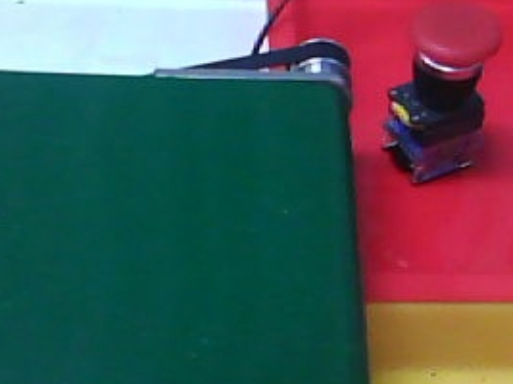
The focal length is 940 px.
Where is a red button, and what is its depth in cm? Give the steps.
Location: (458, 33)
Edge pixels: (414, 35), (500, 35)
Apparent span = 500 - 414 = 86 px
Actual span ≈ 3.4 cm
Depth = focal length · actual span / apparent span = 940 · 3.4 / 86 = 37.2 cm
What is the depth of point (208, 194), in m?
0.335
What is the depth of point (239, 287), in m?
0.309
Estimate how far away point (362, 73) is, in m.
0.483
